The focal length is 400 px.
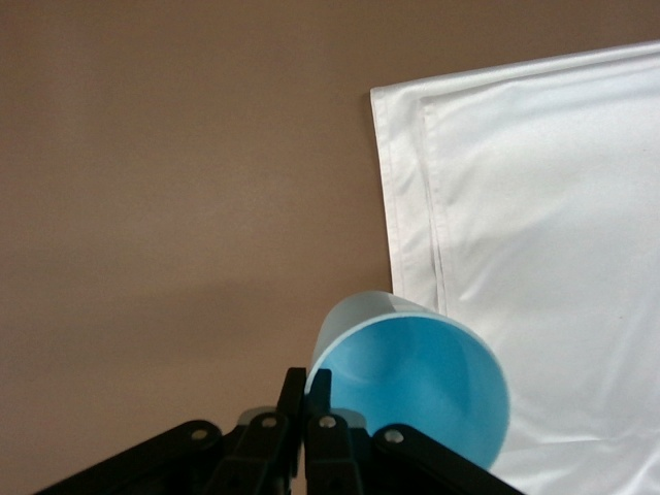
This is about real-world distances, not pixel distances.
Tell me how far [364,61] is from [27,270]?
0.40m

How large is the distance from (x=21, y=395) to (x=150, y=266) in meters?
0.20

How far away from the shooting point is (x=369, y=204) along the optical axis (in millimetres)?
380

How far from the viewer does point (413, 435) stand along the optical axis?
4.31 inches

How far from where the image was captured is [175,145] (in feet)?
1.26

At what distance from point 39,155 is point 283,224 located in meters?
0.25

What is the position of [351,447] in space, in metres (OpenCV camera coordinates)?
(0.005, 0.051, 0.105)

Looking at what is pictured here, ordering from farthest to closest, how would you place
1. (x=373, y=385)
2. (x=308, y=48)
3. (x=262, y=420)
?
(x=308, y=48), (x=373, y=385), (x=262, y=420)

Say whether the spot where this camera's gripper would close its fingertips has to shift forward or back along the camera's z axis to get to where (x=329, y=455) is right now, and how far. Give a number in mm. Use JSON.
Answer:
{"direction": "back", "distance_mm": 66}

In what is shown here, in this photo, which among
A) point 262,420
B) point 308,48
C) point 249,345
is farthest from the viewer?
point 249,345

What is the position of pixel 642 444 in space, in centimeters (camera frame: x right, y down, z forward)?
(30.6, 19.1, 39.2)

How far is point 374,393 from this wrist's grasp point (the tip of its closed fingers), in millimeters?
66

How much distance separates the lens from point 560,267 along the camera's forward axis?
37.5 cm

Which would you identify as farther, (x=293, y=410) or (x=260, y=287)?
(x=260, y=287)

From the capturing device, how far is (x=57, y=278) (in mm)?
407

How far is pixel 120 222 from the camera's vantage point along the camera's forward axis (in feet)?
1.30

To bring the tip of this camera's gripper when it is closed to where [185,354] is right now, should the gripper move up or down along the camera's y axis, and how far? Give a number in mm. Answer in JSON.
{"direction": "down", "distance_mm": 43}

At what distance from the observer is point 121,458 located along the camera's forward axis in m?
0.10

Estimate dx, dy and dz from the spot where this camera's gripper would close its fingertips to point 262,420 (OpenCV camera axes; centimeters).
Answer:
(-1.1, -1.2, -4.6)

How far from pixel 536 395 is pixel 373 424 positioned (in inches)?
10.56

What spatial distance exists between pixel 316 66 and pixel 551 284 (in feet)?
0.99

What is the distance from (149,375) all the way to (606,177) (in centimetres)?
48.7

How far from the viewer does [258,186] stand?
0.39m

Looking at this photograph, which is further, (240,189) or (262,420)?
(240,189)

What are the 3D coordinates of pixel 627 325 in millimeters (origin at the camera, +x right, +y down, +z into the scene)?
(281, 70, 378)

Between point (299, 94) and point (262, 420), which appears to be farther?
point (299, 94)

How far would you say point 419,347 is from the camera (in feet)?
0.73
